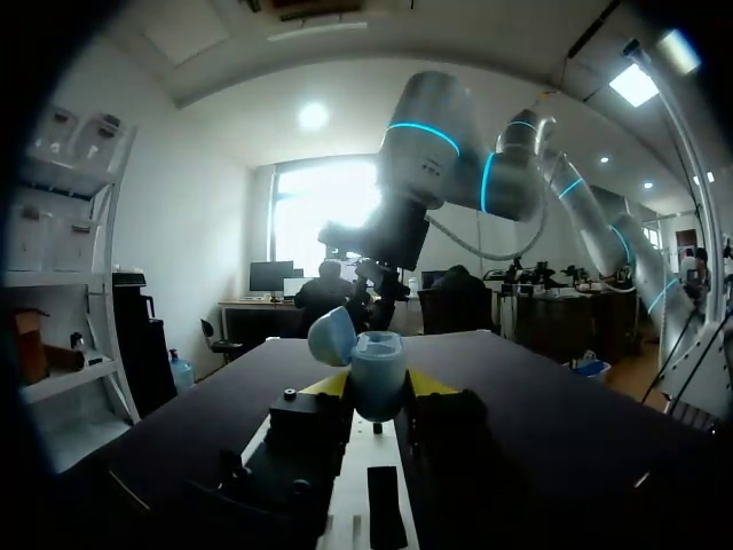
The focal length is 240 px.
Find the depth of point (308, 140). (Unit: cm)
232.5 cm
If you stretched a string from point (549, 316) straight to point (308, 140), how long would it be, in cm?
290.2 cm
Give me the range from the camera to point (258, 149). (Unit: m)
2.315 m
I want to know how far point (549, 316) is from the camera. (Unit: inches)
56.6 in
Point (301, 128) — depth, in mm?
2094 mm
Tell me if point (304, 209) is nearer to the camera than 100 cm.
no
